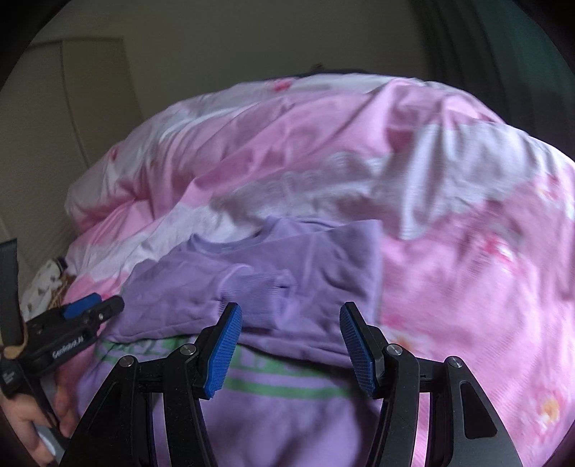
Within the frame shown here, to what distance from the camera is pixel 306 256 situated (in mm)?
246

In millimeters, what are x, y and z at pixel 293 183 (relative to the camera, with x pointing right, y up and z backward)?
(4, 89, -305)

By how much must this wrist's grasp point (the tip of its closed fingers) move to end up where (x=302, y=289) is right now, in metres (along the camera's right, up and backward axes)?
(0.010, -0.006, -0.090)

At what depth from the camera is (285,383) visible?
160 mm

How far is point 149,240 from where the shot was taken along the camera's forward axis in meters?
0.350

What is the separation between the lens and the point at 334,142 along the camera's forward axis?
282 millimetres

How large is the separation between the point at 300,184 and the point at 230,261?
0.470 ft

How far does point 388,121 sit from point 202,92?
209.3cm

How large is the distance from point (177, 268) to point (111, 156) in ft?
2.029

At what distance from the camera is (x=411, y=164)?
237 mm

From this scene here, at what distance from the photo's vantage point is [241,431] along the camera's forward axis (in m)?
0.125

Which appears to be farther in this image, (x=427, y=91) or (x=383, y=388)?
(x=427, y=91)

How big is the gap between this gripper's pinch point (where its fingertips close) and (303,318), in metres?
0.073

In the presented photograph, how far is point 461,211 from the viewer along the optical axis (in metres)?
0.215

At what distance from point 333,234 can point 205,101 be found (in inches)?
20.56

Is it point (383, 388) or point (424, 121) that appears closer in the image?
point (383, 388)

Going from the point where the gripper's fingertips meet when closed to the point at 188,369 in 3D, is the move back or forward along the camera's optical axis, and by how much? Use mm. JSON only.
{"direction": "back", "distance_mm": 65}

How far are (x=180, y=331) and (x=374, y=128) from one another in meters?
0.359

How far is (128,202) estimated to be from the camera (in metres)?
0.521

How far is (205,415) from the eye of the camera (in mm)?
135

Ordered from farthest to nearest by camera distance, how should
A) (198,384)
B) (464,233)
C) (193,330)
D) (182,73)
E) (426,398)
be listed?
(182,73), (464,233), (193,330), (426,398), (198,384)

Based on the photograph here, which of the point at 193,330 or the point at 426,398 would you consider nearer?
the point at 426,398

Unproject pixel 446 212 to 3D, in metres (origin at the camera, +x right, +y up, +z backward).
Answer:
(0.194, 0.043, -0.224)

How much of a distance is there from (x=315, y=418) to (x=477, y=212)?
285mm

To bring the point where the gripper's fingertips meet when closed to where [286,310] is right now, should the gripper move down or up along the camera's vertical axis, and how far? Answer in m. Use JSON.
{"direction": "down", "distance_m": 0.023}

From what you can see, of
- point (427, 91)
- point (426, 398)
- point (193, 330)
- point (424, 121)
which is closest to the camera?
point (426, 398)

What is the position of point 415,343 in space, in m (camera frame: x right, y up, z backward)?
(0.107, -0.083, -0.156)
